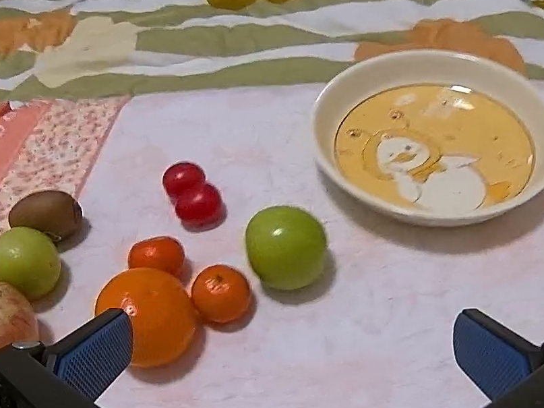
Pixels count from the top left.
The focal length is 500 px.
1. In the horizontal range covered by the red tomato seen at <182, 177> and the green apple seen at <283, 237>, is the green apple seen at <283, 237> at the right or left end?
right
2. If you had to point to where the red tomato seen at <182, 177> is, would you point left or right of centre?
left
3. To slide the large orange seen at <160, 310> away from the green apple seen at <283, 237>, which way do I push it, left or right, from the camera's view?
left
